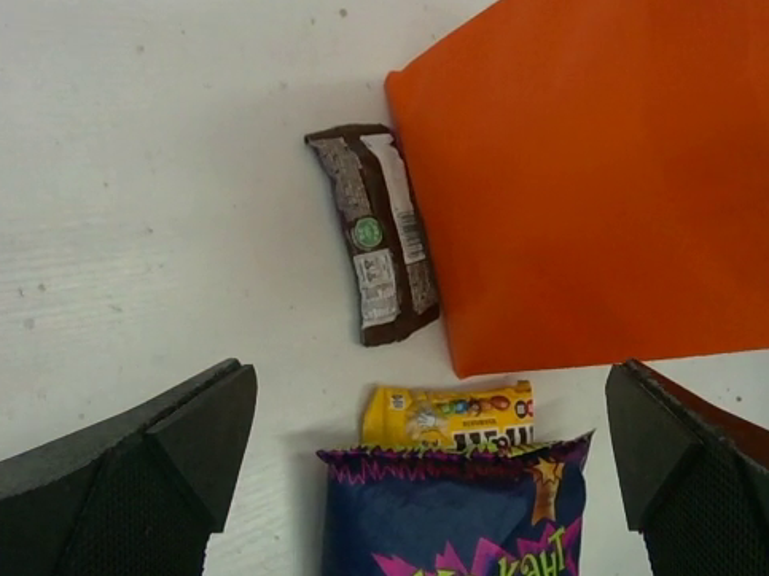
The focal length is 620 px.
**Is there a brown bar in view? (Y/N)**
Y

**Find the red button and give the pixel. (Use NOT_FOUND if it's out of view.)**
NOT_FOUND

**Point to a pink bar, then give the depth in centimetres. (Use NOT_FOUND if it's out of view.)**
NOT_FOUND

**Set the gripper width for the yellow pack: how wide is it? In centimetres, please. (Use NOT_FOUND if it's out of view.)**
3.6 cm

